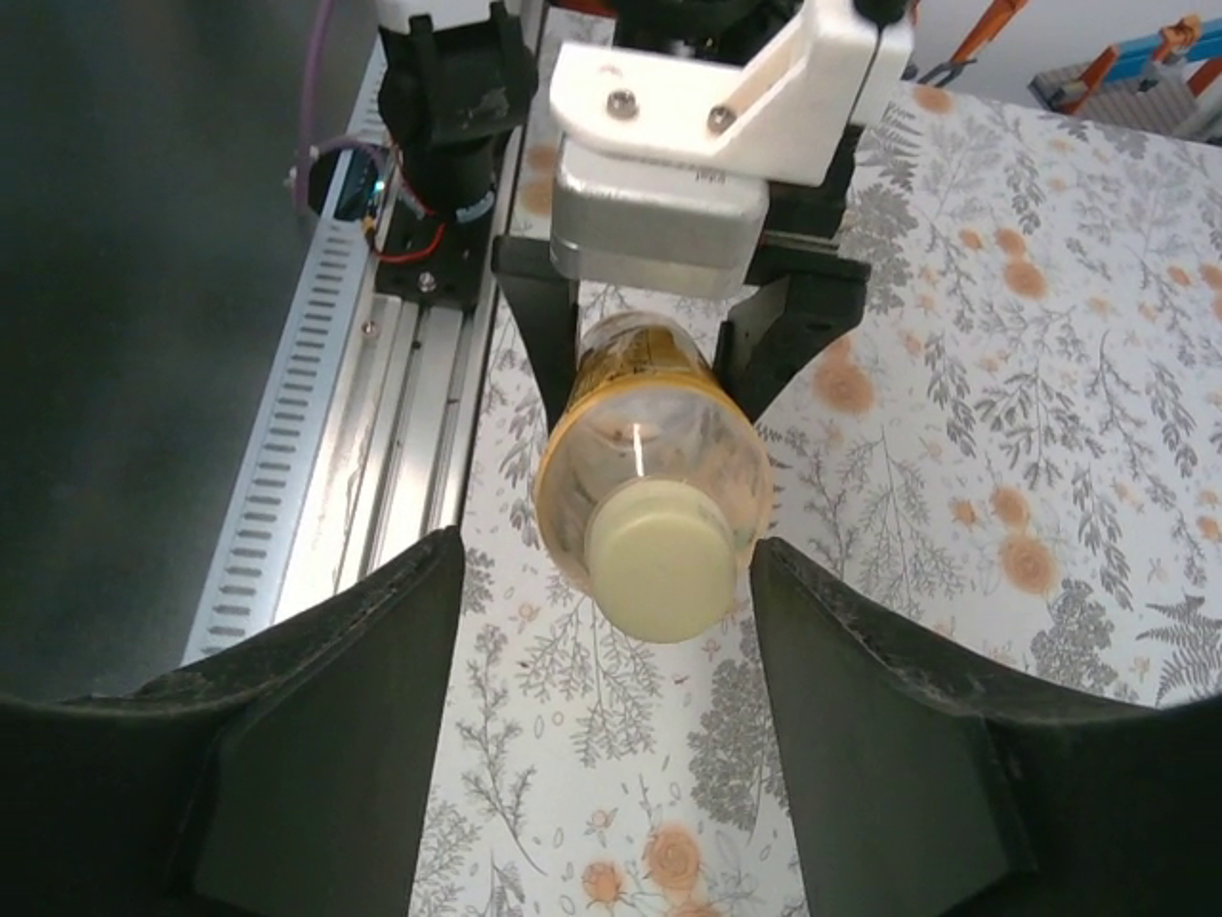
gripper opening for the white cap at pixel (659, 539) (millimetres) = 29
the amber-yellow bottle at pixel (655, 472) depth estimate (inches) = 6.5
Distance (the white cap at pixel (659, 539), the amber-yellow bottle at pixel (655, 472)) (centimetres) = 2.5
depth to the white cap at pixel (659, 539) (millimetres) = 144
